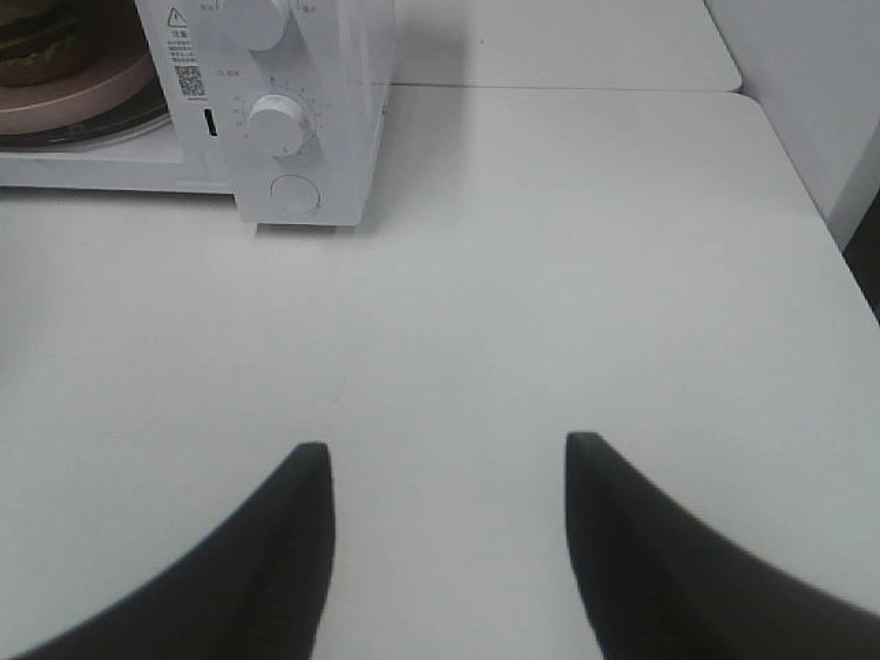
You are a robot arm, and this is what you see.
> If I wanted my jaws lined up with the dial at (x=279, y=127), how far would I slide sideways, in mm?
left 96 millimetres
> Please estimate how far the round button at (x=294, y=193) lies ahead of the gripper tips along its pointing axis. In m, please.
~0.396 metres
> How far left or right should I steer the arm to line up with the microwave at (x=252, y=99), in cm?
left 11.4 centimetres
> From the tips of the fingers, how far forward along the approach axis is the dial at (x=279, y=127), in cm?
~35.3 centimetres
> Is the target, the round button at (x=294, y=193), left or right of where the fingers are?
left
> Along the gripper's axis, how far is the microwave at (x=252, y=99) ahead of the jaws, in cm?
~36.3 centimetres
